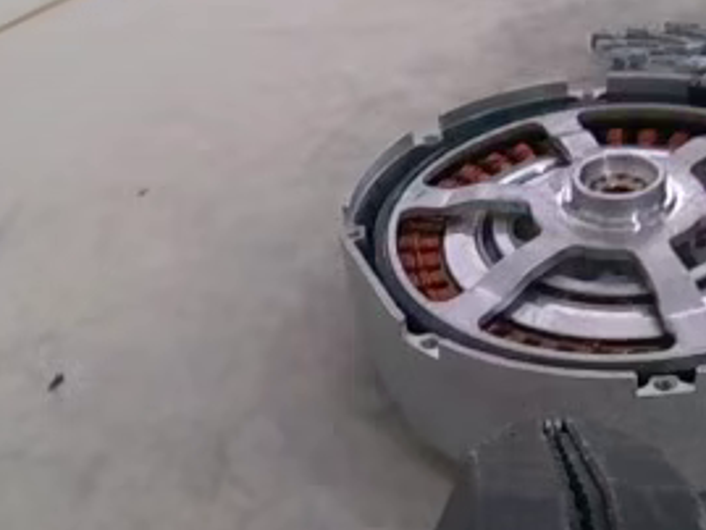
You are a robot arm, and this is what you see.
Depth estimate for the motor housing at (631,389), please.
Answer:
The camera is separated from the motor housing at (631,389) by 13.0 centimetres.
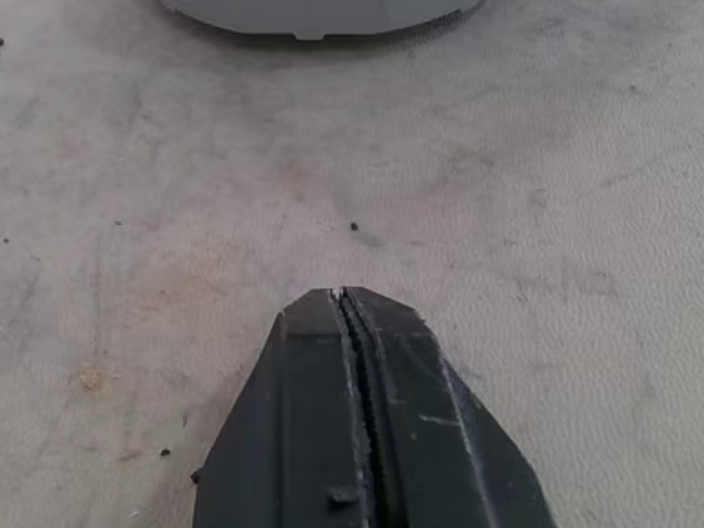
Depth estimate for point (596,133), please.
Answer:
The camera is separated from point (596,133) by 11.9 centimetres.
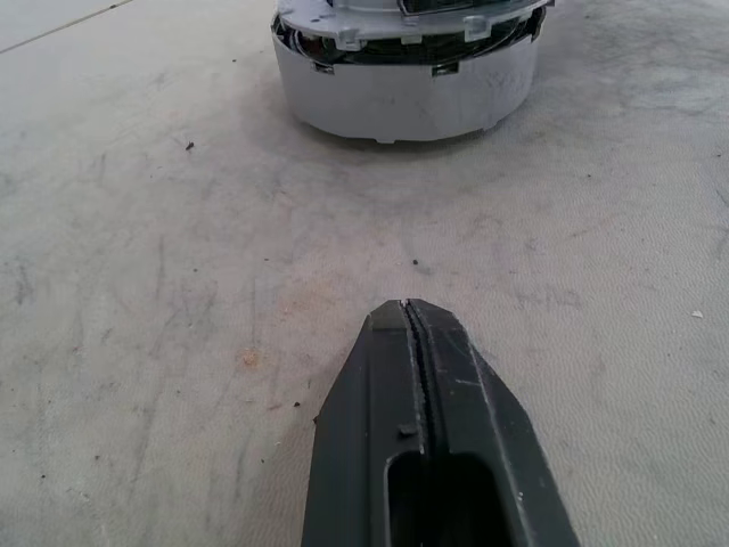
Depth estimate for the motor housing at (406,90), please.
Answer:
The camera is separated from the motor housing at (406,90) by 12.1 centimetres.
